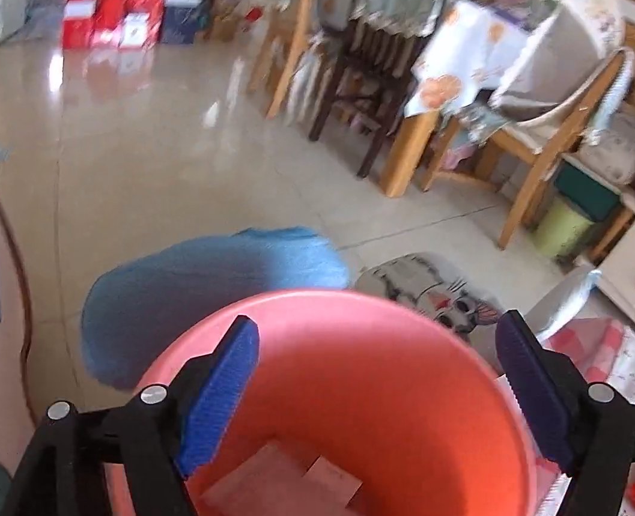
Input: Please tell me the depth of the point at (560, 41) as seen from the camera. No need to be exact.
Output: About 90 cm from the camera.
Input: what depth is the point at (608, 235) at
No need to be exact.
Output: Somewhere near 111 cm.
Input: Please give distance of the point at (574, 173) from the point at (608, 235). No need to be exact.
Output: About 30 cm, straight-line.
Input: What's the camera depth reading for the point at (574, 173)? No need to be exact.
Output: Its depth is about 121 cm.
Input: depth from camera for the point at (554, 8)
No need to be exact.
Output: I'd say 70 cm.
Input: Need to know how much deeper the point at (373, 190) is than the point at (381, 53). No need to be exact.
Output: 21 cm farther.
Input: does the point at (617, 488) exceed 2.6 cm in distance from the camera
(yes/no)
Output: yes
